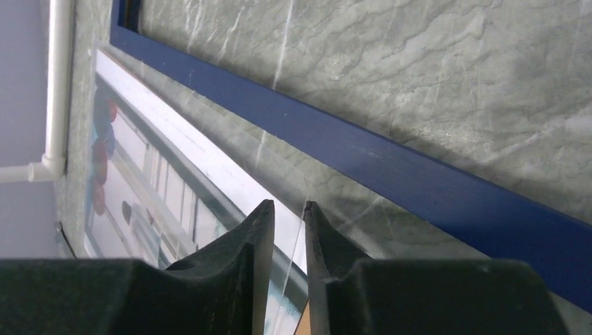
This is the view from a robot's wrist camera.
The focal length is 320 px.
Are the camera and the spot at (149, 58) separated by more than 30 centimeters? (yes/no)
no
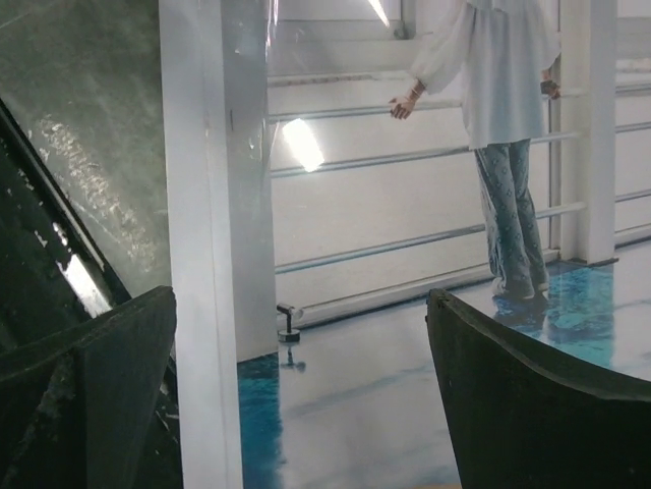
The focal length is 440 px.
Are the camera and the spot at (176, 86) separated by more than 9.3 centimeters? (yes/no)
yes
